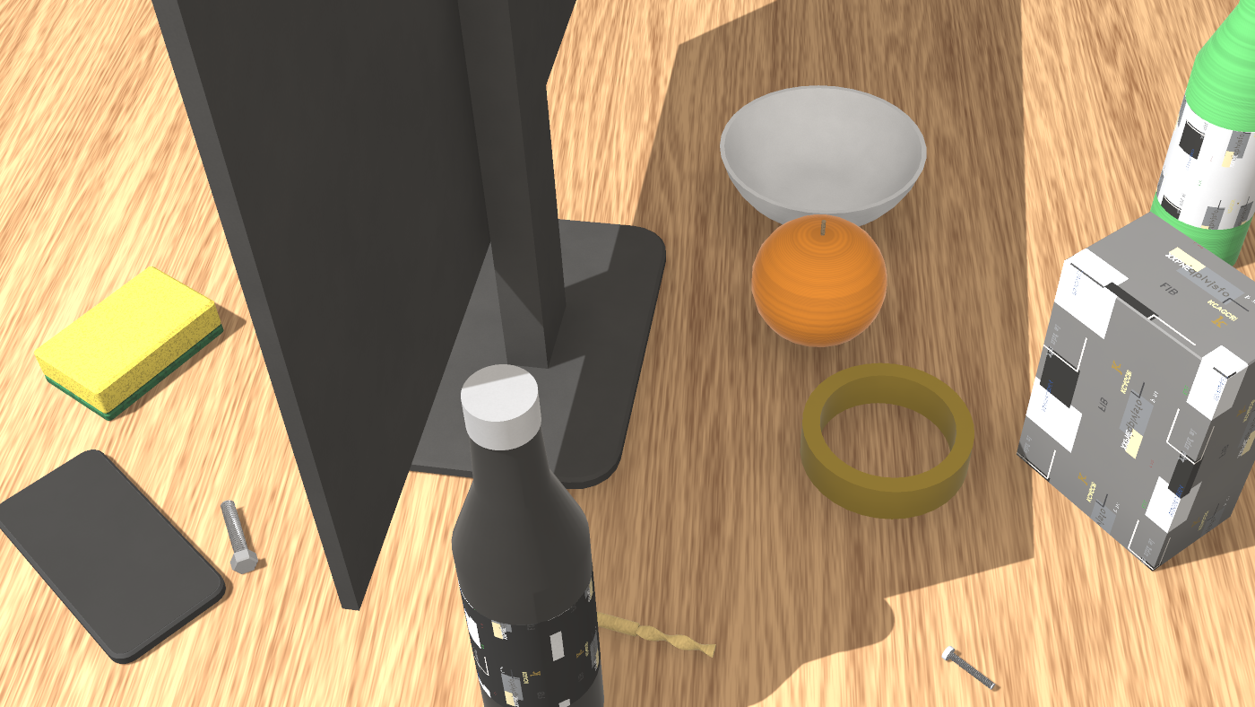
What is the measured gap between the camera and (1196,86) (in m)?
0.845

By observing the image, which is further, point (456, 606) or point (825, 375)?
point (825, 375)

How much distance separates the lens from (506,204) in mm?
781

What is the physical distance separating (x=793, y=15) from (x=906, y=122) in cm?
21.1

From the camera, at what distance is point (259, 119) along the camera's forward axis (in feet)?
1.581

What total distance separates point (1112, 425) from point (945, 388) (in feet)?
0.368

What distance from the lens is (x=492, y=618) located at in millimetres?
624

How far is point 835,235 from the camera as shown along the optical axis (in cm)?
84.8

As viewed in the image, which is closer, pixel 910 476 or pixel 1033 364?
pixel 910 476

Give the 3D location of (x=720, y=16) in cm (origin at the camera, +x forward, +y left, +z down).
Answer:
(114.4, -7.3, -26.7)

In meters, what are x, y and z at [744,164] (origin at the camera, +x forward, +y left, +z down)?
(0.984, -0.080, -0.129)

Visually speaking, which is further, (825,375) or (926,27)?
(926,27)

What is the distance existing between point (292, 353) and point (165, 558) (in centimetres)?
30.5

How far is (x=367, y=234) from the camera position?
601 millimetres

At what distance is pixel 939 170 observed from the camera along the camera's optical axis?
39.50 inches

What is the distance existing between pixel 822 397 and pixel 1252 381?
236 mm

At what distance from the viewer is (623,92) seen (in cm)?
107.8
